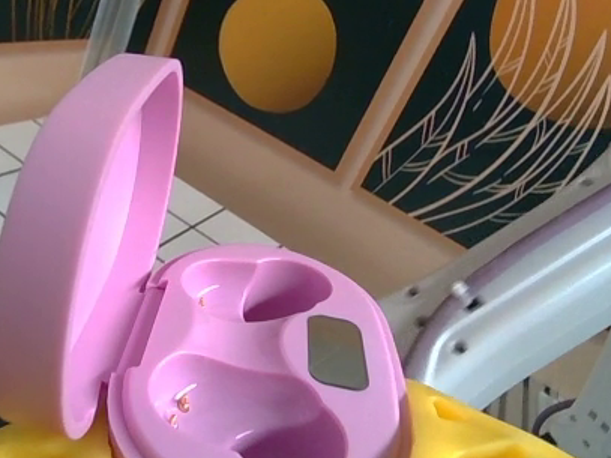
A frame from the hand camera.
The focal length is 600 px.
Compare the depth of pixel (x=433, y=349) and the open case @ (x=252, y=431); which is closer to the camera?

Of pixel (x=433, y=349) and the open case @ (x=252, y=431), the shallower in depth is the open case @ (x=252, y=431).

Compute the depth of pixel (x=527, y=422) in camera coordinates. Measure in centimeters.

Pixel (x=527, y=422) has a depth from the camera of 75.3 centimeters.

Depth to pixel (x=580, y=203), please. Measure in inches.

The depth of pixel (x=580, y=203) is 10.6 inches.

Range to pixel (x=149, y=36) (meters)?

Pixel (x=149, y=36) is at a depth of 0.886 meters.

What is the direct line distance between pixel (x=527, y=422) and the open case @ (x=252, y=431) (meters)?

Measured in 3D, the distance from pixel (x=527, y=422) to the open case @ (x=252, y=431) is 0.756 meters.

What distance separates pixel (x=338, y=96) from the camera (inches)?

In this image, the depth of pixel (x=338, y=96) is roughly 32.4 inches.

